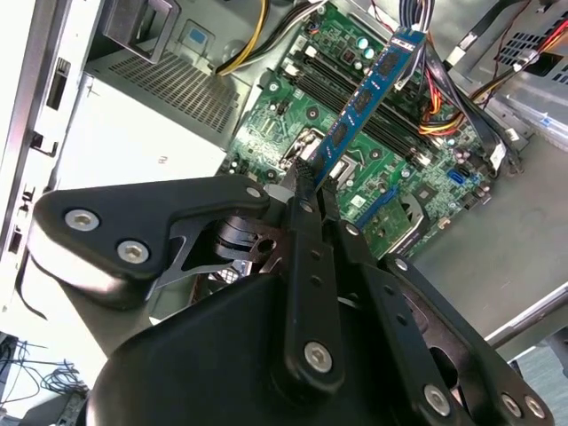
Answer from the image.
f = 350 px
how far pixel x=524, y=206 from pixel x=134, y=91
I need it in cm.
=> roughly 32.9 cm
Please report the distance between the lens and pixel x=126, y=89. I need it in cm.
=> Around 18.5 cm.
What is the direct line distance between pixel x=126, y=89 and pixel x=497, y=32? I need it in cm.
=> approx 29.5 cm
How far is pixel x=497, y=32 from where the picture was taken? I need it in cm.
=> The depth is 29.1 cm.
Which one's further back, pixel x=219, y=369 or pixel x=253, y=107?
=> Pixel x=253, y=107 sits farther back.
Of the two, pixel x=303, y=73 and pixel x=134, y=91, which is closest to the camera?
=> That would be pixel x=134, y=91.
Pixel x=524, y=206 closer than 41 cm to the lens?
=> Yes
